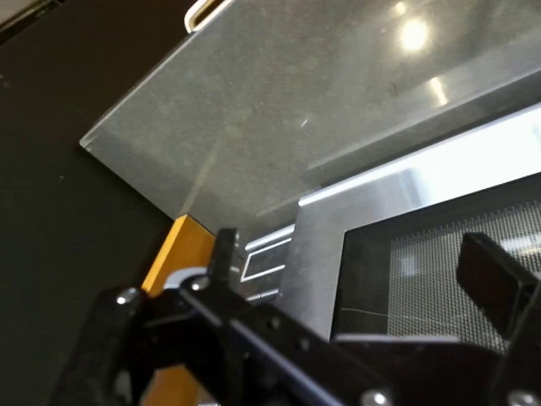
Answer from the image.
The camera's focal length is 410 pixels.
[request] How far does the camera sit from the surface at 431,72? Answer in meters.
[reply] 0.259 meters
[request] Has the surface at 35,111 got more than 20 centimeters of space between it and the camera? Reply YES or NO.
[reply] YES
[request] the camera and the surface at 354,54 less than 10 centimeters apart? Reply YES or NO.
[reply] NO
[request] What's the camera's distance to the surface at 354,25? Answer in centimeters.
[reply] 25.0 centimeters
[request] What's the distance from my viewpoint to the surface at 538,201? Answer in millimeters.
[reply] 200 millimeters
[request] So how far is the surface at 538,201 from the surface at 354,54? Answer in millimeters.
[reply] 136 millimeters
